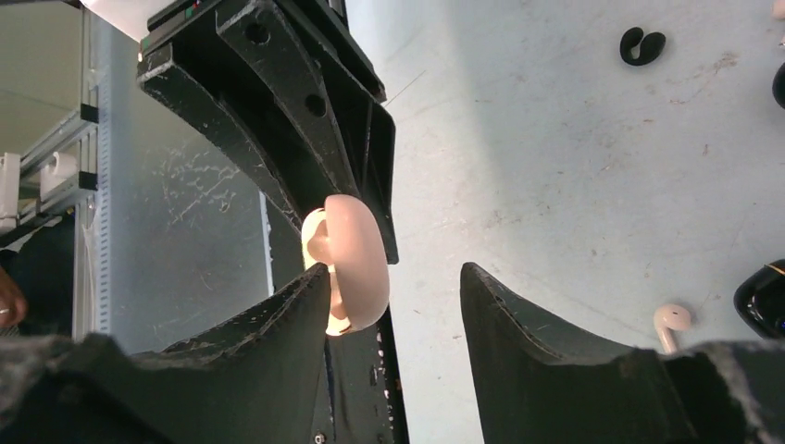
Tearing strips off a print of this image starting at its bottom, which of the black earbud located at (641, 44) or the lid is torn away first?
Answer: the lid
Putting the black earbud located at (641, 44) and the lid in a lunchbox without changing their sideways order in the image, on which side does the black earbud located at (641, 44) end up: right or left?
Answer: right
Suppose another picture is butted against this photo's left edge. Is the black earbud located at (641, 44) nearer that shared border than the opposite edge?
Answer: no
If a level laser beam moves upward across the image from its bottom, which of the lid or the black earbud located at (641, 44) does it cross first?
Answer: the lid
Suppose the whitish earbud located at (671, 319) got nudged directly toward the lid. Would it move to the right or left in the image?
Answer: left
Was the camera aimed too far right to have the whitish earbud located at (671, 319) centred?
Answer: no
